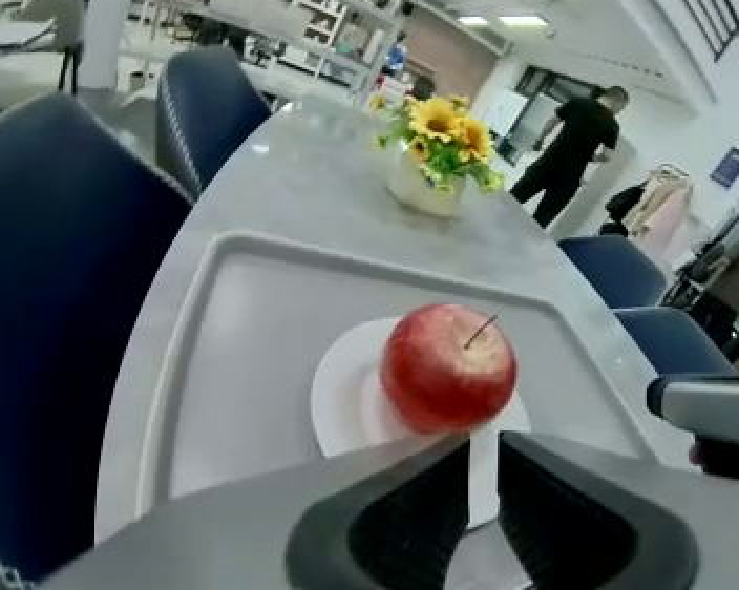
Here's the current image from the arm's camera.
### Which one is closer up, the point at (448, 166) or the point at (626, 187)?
the point at (448, 166)

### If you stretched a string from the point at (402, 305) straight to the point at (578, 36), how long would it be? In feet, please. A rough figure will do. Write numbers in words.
fifteen feet

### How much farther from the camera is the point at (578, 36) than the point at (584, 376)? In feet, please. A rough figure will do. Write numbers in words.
eight feet

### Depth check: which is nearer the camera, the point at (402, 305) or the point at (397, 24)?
the point at (402, 305)

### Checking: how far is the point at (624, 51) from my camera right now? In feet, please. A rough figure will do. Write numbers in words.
seven feet

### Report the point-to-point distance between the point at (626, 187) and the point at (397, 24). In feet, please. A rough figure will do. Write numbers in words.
ten feet

